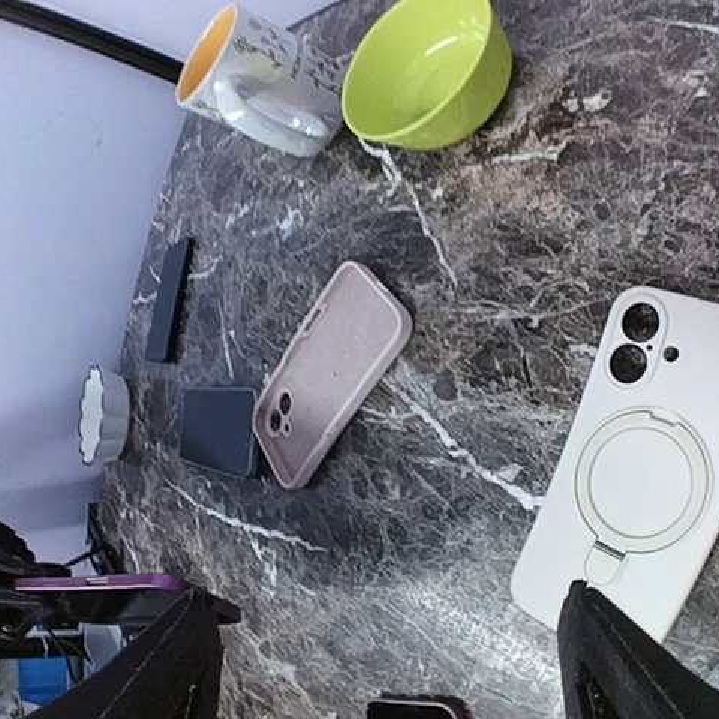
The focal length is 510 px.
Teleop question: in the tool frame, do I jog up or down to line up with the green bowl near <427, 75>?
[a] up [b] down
[a]

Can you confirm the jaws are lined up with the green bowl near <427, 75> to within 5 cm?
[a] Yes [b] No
[b]

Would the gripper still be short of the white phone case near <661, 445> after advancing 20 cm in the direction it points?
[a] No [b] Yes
[a]

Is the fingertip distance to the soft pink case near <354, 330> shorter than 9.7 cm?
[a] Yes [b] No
[b]

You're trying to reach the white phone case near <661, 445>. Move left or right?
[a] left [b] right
[b]

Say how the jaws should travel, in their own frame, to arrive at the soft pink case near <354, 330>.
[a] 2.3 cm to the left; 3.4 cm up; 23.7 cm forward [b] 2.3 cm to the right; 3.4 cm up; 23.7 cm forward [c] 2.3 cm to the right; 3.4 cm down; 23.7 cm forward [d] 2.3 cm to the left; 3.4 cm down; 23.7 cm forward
[d]

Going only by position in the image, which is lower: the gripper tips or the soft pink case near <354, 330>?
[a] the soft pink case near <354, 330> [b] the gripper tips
[b]

